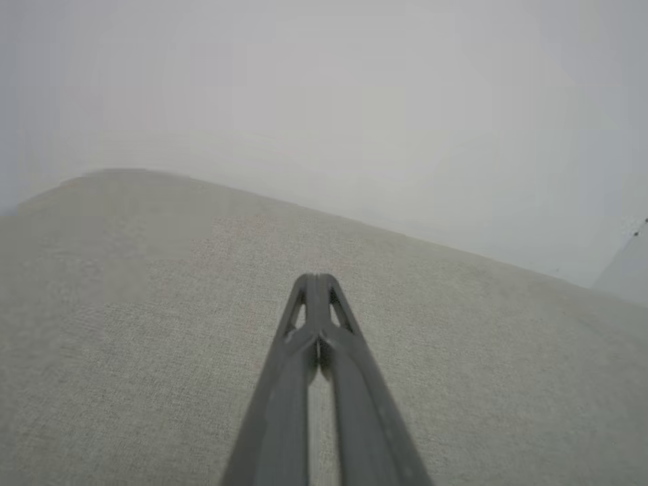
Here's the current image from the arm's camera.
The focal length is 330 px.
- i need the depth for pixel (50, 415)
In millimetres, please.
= 181
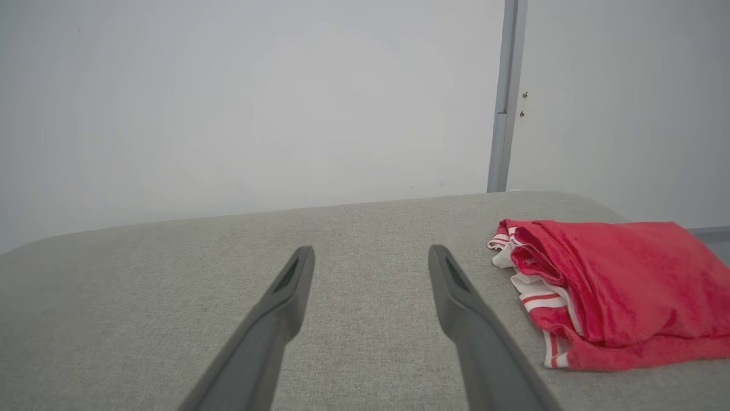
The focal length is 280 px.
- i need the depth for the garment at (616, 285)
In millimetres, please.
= 202
